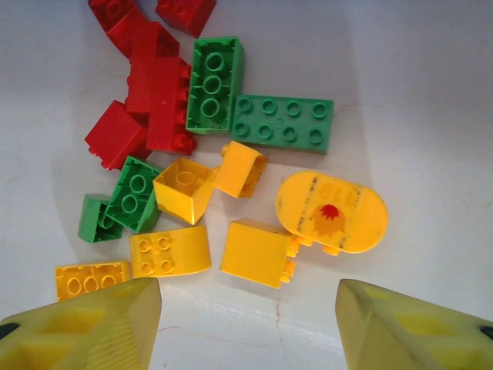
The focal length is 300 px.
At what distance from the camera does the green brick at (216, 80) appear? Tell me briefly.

I'd estimate 20.8 centimetres.

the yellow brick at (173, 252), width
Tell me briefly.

About 3.1 centimetres, judging by the image.

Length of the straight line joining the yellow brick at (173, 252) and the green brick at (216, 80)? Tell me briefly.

The distance is about 12.2 centimetres.

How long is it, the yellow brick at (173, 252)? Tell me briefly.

5.7 centimetres or so.

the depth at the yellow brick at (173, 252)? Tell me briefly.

21.0 centimetres.

